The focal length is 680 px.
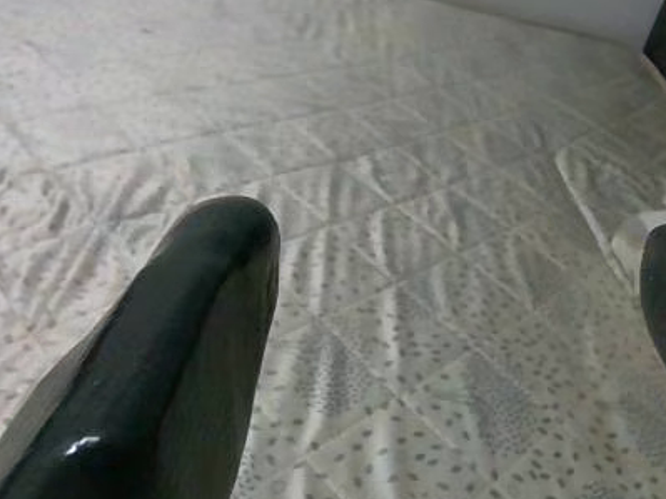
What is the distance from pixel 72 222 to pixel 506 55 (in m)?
0.82

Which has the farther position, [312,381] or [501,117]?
[501,117]

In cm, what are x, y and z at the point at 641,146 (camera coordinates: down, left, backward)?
(-16.4, -49.2, -100.7)

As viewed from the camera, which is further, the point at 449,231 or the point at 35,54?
the point at 35,54

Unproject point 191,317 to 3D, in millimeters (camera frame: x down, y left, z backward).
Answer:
(7, 14, -73)

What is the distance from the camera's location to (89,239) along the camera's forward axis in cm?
63.5

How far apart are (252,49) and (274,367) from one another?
564 millimetres

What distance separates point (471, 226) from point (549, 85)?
478 millimetres

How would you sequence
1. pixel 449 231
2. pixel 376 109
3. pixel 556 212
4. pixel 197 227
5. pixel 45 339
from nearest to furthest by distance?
pixel 197 227, pixel 45 339, pixel 449 231, pixel 556 212, pixel 376 109

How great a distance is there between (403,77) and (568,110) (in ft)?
0.93

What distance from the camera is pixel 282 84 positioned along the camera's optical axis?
91.4cm

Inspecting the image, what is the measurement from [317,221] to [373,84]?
34.4 centimetres

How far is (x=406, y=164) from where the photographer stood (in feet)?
2.72

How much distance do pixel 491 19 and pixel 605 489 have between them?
1005 millimetres

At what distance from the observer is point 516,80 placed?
1095 millimetres

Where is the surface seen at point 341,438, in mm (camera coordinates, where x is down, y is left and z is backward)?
(143, -8, -526)

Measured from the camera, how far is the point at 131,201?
0.68 metres

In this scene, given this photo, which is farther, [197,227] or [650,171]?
[650,171]

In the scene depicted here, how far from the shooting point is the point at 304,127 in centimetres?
84.3

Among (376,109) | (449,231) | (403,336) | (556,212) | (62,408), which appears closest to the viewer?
(62,408)

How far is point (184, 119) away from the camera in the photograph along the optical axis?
80.5 centimetres

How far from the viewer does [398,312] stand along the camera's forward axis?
2.085ft

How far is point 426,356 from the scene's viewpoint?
601 millimetres
